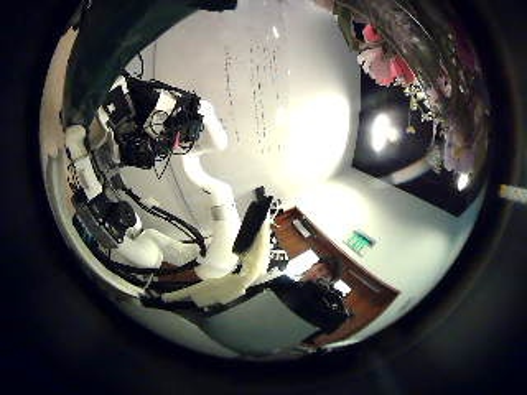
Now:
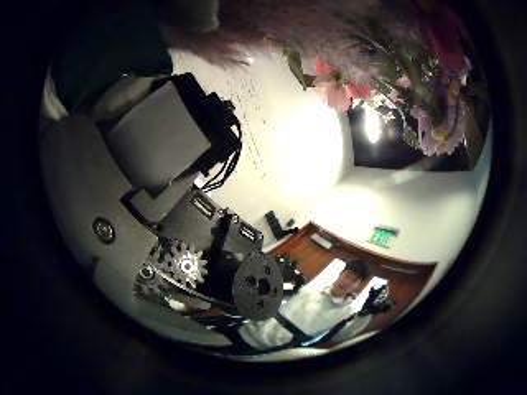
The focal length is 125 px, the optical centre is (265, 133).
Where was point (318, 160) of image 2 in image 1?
[319, 150]
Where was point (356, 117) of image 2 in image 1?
[368, 119]
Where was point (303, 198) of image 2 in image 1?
[295, 182]
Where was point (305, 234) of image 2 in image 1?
[287, 217]
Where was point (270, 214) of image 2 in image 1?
[261, 190]
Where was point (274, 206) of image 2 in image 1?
[265, 182]
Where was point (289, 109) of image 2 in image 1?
[305, 91]
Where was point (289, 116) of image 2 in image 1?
[303, 98]
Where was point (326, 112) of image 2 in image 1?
[342, 105]
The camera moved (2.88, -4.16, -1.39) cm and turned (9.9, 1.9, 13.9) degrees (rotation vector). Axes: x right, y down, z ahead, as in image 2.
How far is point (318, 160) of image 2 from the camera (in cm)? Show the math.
Match in image 1: (319, 150)
Lens distortion: small
With the camera's turn undone = (319, 150) rotated by (-9.9, -1.9, -13.9) degrees = (321, 159)
Disparity in x = 321 − 318 = 3 px, too small to triangulate
Estimated depth ≈ 157.1 cm
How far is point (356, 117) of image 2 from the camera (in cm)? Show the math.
Match in image 1: (368, 119)
Lens distortion: too large to triangulate
Estimated depth ≈ 192.6 cm
